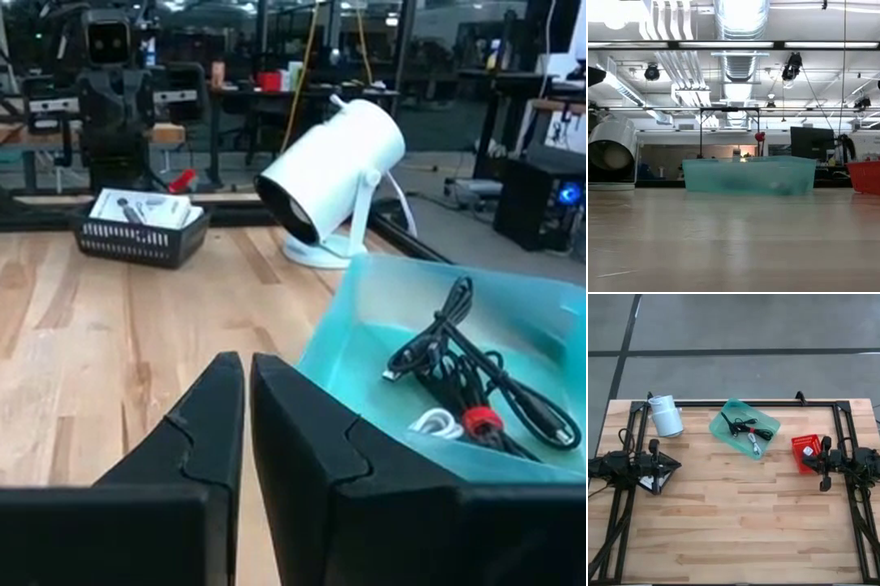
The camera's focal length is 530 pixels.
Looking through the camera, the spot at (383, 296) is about 1.7 ft away.
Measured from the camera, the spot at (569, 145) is 11.5 ft away.
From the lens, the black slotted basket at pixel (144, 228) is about 1.9 ft away.
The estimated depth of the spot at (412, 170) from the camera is 15.1 ft.
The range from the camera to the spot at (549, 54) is 10.9 ft.
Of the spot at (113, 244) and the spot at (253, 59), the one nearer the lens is the spot at (113, 244).
